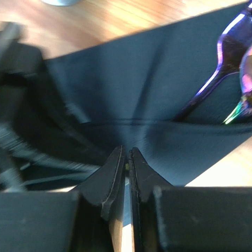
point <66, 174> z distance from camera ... 154 mm
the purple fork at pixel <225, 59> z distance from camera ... 109 mm
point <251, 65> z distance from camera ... 98 mm
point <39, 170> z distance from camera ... 150 mm
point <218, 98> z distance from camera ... 121 mm
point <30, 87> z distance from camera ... 108 mm
